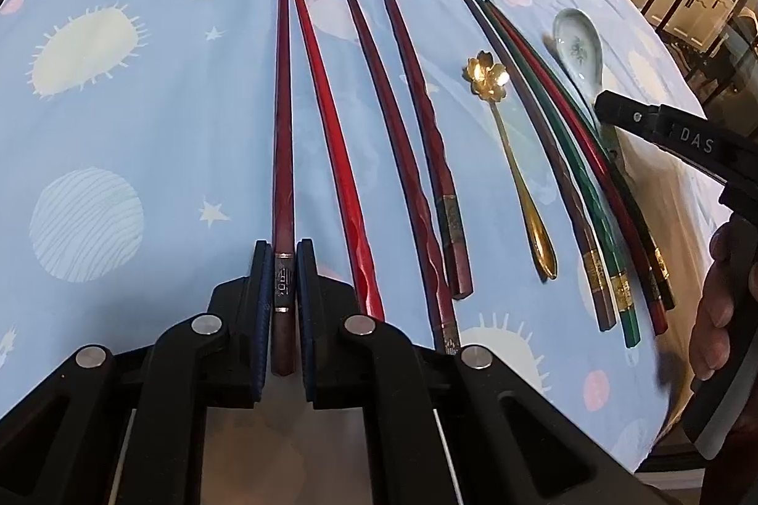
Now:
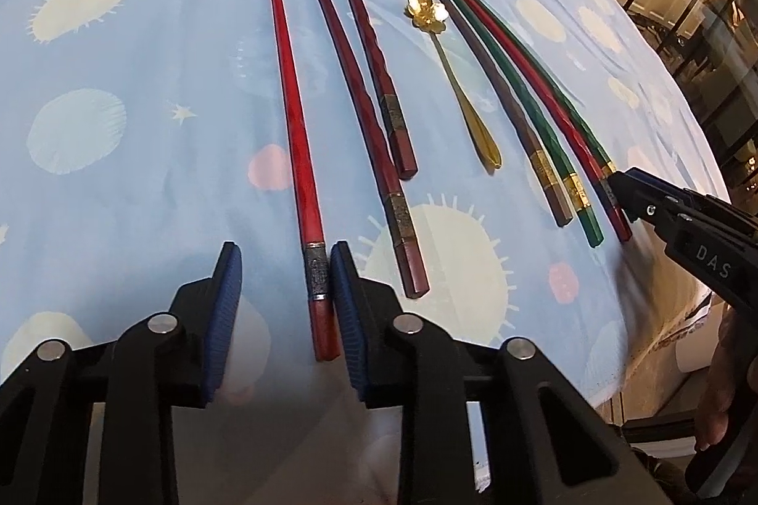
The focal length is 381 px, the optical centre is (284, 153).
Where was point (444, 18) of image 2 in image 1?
[505, 83]
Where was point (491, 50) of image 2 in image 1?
[551, 121]
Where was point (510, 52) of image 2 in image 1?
[569, 121]
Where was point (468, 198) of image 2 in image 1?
[519, 314]
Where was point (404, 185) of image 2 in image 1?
[456, 308]
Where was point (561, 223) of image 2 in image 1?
[604, 329]
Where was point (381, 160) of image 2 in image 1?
[435, 281]
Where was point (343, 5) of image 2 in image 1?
[394, 66]
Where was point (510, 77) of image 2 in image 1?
[569, 154]
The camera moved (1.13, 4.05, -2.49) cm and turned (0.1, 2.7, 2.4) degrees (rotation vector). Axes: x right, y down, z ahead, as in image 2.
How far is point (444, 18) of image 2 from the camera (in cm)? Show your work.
Match in image 1: (505, 83)
Lens distortion: too large to triangulate
Depth by eye ~ 21.0 cm
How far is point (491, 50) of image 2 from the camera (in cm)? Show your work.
Match in image 1: (551, 121)
Lens distortion: too large to triangulate
Depth by eye ~ 20.5 cm
